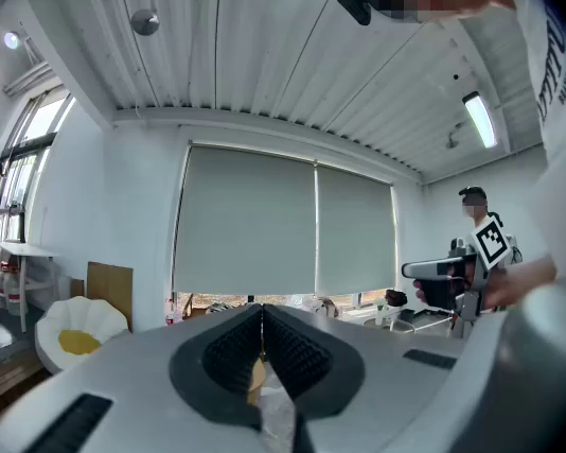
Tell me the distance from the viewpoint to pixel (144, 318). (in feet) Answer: About 3.7 ft.
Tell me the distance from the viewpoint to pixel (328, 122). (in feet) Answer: About 6.1 ft.
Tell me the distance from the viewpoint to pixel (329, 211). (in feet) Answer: About 7.3 ft.
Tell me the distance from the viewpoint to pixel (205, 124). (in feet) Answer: About 5.1 ft.
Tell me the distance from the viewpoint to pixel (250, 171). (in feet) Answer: About 6.2 ft.
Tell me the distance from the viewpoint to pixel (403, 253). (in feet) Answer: About 8.4 ft.
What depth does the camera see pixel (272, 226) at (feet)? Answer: About 6.3 ft.
